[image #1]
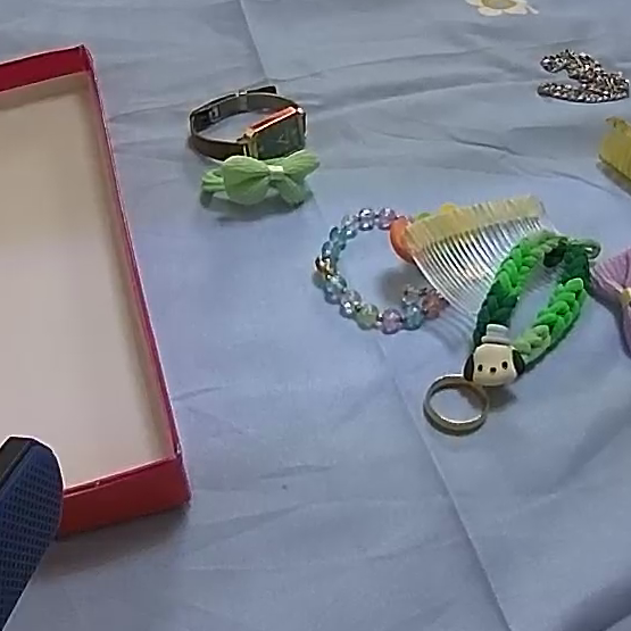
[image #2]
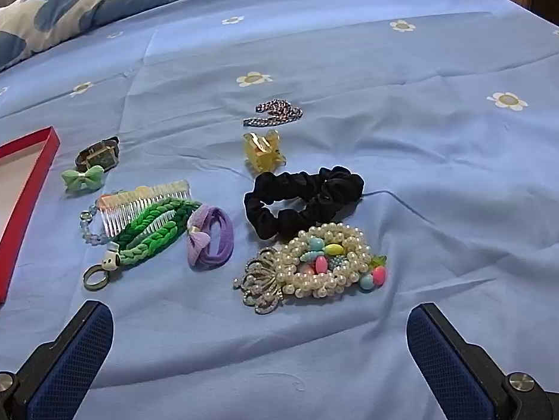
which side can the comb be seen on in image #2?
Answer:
Left
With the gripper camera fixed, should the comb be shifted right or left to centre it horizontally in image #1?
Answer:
Left
